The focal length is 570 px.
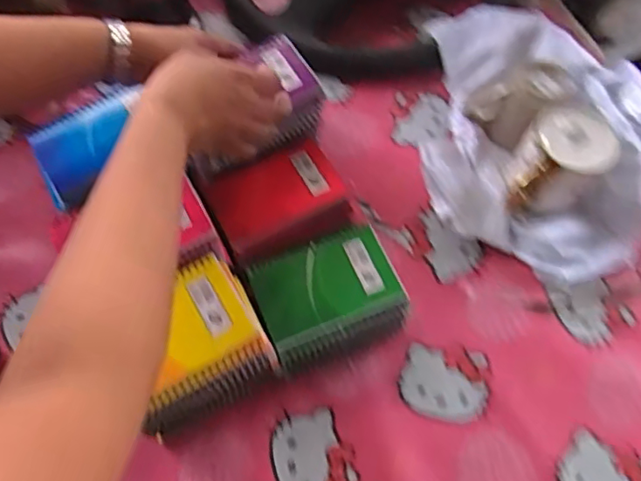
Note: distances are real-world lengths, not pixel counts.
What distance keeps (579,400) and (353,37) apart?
483 mm

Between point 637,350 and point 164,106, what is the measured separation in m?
0.503

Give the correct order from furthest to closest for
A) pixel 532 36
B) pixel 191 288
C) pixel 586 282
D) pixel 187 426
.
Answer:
pixel 532 36 → pixel 586 282 → pixel 187 426 → pixel 191 288

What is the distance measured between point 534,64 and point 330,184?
0.850 feet

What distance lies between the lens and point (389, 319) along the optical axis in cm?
55.0

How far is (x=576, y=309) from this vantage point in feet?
1.978

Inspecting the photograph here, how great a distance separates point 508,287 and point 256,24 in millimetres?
448

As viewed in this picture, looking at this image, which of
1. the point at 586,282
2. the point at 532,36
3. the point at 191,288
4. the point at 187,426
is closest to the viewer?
the point at 191,288

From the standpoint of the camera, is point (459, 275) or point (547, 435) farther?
point (459, 275)

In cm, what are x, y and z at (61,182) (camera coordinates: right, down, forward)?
(-24.6, -5.6, 52.8)

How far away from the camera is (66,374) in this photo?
0.893 feet

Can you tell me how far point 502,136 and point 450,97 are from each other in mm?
80

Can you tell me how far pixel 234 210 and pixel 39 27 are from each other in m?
0.239

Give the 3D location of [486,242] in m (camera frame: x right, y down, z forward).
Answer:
(0.176, 0.001, 0.623)

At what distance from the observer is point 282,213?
0.577m

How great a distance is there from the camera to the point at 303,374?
0.566m

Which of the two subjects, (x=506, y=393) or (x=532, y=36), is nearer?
(x=506, y=393)

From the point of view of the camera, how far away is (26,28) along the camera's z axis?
0.435 m

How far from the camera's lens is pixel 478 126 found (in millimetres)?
680

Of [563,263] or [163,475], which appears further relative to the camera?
[563,263]

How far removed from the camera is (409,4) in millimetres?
745

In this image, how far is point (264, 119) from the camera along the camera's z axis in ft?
1.635

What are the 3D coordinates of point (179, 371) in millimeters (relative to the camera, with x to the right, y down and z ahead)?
(-114, 105, 461)
